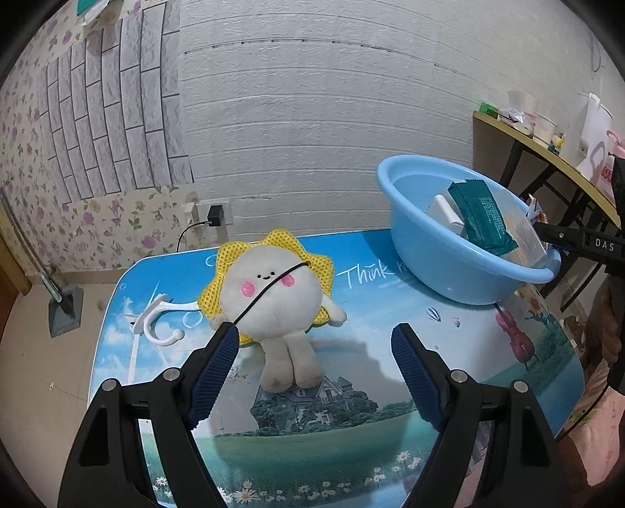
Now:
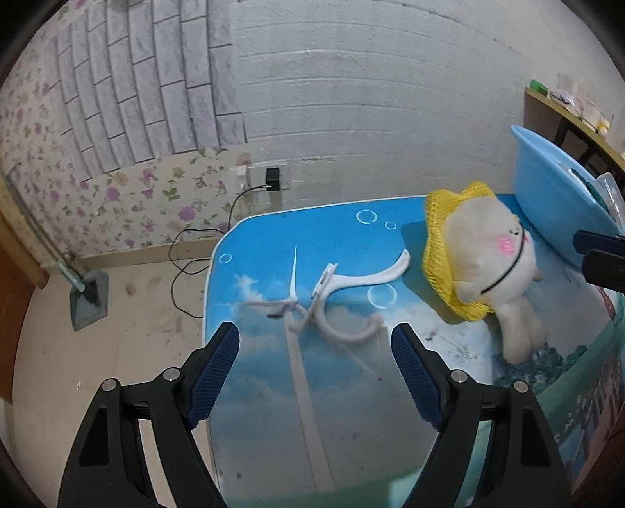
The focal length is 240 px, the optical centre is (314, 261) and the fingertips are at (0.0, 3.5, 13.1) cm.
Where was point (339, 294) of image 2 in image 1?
[167, 314]
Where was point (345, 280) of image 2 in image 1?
[167, 306]
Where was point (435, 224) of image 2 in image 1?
[222, 268]
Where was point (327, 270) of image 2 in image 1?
[157, 298]
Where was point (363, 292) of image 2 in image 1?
[181, 315]
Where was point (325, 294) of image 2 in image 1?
[153, 314]
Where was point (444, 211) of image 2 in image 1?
[231, 258]
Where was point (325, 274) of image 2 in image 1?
[155, 300]
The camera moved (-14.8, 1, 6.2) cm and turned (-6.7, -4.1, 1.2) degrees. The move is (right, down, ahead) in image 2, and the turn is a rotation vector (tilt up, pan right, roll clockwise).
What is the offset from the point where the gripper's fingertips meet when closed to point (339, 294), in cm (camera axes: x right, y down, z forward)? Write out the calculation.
Same point in image 1: (167, 314)
Lens distortion: too large to triangulate
Depth by eye ≈ 15.9 cm
Right of the camera = (x - centre x) * depth / focal length = (339 - 314) * 15.9 / 240 = 1.7 cm
Down from the camera = (y - centre y) * depth / focal length = (294 - 261) * 15.9 / 240 = 2.2 cm
Offset = (right, down, depth) - fingertips = (1.7, 2.2, 15.9) - (0.0, 3.5, 13.1) = (1.7, -1.3, 2.8) cm
Between the fingers? no
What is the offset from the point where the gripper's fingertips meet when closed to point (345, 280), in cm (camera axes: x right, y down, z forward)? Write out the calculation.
Same point in image 1: (167, 306)
Lens distortion: too large to triangulate
Depth by eye ≈ 15.4 cm
Right of the camera = (x - centre x) * depth / focal length = (345 - 314) * 15.4 / 240 = 2.0 cm
Down from the camera = (y - centre y) * depth / focal length = (280 - 261) * 15.4 / 240 = 1.2 cm
Offset = (right, down, depth) - fingertips = (2.0, 1.2, 15.4) - (0.0, 3.5, 13.1) = (2.0, -2.3, 2.3) cm
Between the fingers? no
